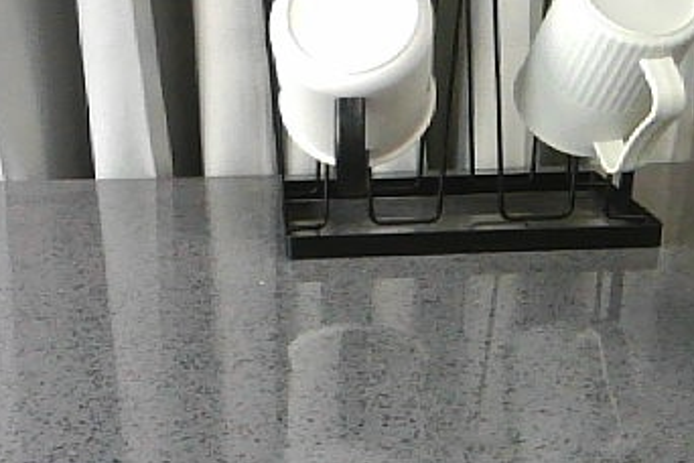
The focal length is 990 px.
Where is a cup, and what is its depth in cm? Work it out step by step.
Position in the image: (599, 80)
Edge pixels: (545, 16), (682, 81)
Apparent size = √((682 - 545)² + (81 - 16)²) = 152 px
Real size ≈ 8.5 cm
Distance = focal length × real size / apparent size = 990 × 8.5 / 152 = 55.4 cm
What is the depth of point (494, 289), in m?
0.531
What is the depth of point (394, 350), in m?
0.461
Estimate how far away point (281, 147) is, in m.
0.715
